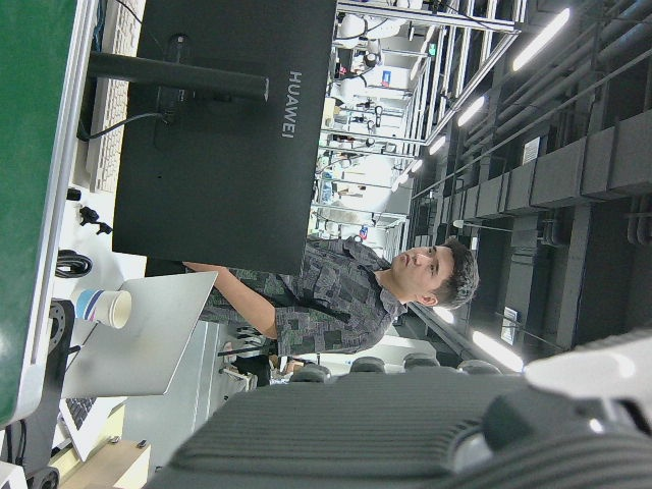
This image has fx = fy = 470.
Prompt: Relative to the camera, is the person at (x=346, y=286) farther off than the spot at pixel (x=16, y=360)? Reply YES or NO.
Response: YES

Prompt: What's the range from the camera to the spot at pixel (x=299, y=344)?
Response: about 112.9 cm

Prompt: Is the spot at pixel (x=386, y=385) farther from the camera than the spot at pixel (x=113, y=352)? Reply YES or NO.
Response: NO

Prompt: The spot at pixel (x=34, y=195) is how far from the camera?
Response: about 29.5 cm

